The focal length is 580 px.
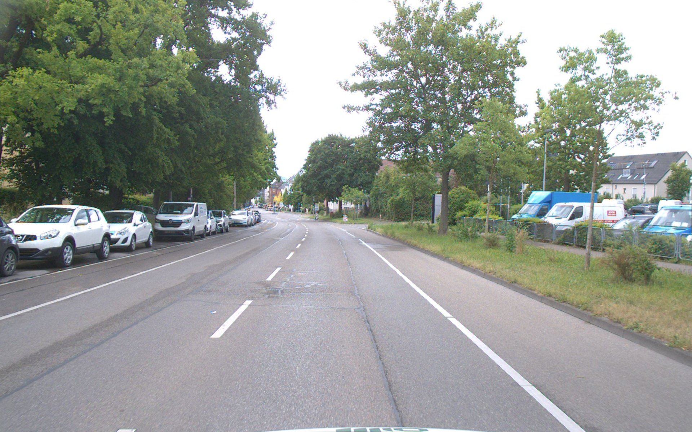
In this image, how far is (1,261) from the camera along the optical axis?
41.4ft

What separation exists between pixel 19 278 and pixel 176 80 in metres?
11.7

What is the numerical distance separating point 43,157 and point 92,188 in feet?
13.2

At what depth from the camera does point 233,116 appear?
42.3 meters

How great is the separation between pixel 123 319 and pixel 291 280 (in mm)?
5337

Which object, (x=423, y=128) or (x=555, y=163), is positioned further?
(x=555, y=163)

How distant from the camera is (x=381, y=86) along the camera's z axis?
3152 cm

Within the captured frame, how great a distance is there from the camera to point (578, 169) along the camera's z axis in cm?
4615

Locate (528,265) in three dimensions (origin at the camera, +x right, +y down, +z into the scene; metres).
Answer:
(4.61, 1.31, 15.14)

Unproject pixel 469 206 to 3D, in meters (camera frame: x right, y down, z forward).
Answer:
(9.28, -0.49, 45.99)

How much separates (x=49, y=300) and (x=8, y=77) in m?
17.3

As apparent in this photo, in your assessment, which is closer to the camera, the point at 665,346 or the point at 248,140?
the point at 665,346

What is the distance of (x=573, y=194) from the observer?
42.3m

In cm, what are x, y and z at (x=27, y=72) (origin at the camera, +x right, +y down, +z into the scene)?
(-1098, -453, 1971)

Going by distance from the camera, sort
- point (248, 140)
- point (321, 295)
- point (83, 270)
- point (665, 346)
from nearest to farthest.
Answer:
1. point (665, 346)
2. point (321, 295)
3. point (83, 270)
4. point (248, 140)

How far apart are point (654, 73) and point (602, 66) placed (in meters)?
1.11

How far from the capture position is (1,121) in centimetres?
2240

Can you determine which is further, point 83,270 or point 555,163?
point 555,163

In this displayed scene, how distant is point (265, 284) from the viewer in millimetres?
12372

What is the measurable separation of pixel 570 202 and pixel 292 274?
2516cm

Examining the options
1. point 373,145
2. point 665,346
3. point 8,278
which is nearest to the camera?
point 665,346

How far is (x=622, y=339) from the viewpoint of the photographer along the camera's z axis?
7355mm

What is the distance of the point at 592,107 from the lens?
42.4ft
